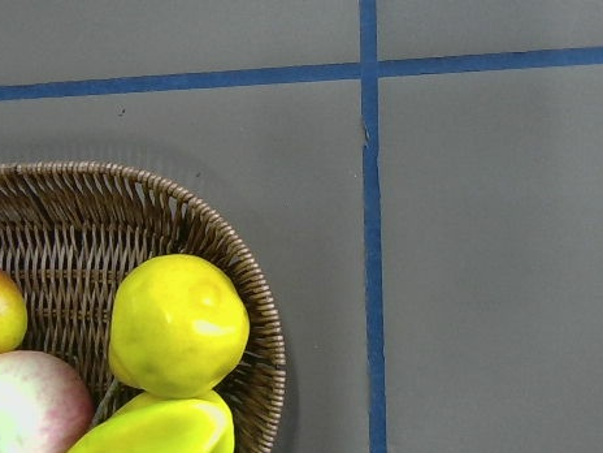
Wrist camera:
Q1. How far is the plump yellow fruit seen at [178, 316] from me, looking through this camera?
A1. 30.0 cm.

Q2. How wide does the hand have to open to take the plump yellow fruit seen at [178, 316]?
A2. 7.0 cm.

